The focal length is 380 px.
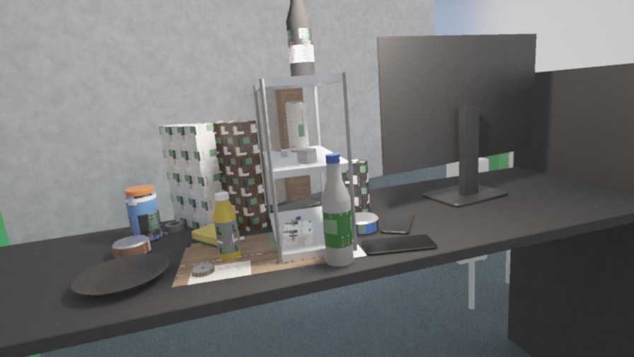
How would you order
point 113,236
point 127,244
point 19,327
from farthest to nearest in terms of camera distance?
point 113,236 → point 127,244 → point 19,327

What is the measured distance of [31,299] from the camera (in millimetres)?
757

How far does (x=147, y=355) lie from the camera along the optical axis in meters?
1.81

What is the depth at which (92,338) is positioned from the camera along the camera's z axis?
64.4cm

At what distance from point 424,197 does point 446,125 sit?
24.2 centimetres

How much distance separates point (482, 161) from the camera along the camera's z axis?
2.35 meters

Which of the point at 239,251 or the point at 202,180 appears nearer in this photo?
the point at 239,251

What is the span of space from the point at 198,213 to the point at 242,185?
0.17 metres

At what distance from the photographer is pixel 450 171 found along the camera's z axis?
7.941 ft

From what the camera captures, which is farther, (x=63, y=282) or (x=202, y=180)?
(x=202, y=180)

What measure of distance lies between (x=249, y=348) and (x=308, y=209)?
1.02 metres

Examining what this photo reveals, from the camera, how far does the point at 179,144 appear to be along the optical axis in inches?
41.73

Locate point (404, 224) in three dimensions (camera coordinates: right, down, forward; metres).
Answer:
(0.225, 0.119, 0.974)

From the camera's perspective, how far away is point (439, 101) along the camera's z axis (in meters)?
1.10

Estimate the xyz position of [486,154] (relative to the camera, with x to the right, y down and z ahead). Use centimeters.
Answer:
(54.4, -7.6, 121.4)

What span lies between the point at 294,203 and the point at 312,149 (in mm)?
445

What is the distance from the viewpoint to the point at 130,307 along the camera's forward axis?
696 mm
